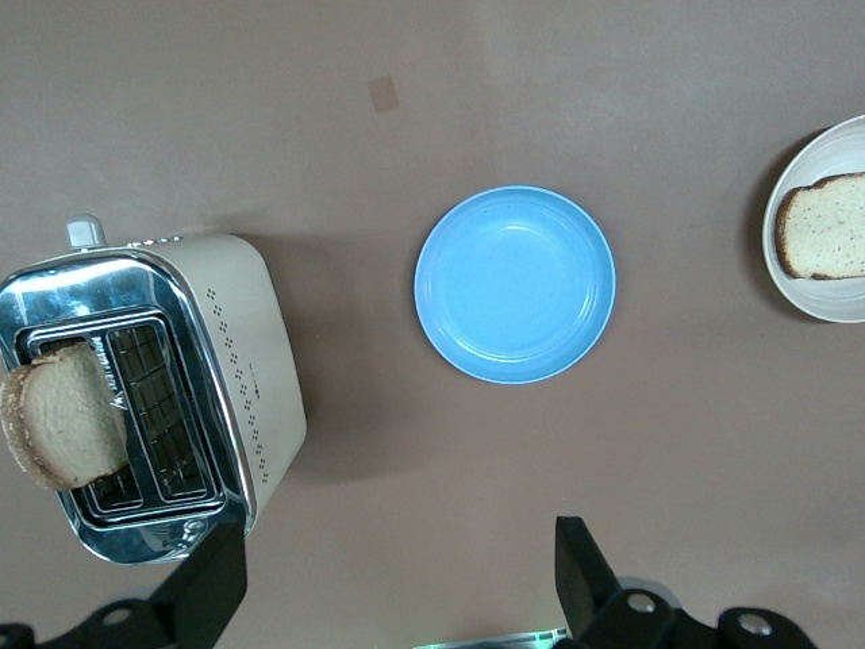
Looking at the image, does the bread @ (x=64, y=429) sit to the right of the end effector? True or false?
False

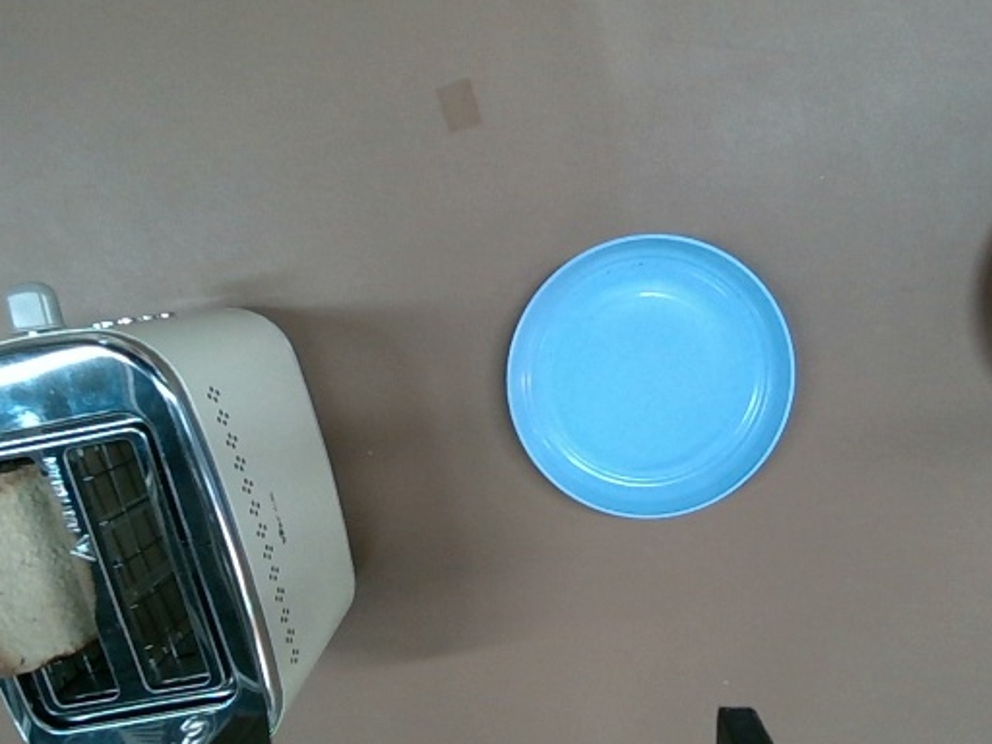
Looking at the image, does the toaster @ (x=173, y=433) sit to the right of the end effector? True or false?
False

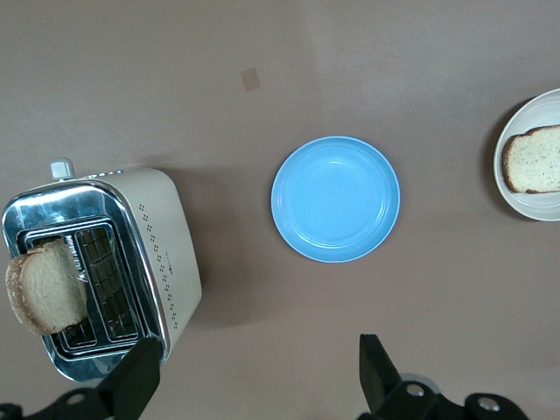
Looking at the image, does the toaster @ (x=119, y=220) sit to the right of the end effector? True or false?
False

